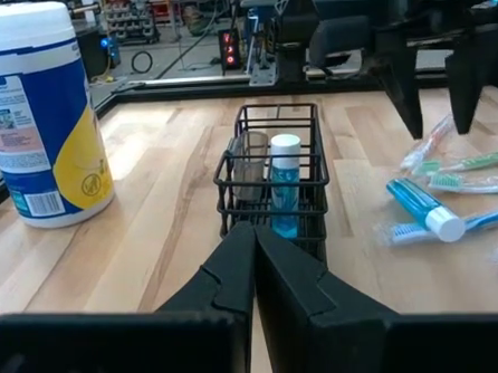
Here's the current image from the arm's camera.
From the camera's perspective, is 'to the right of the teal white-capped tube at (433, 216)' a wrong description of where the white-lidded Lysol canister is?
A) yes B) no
A)
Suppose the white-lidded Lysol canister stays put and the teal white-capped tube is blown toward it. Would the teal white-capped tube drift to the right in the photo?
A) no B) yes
A)
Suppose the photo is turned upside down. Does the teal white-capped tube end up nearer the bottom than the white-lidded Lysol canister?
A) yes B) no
B)
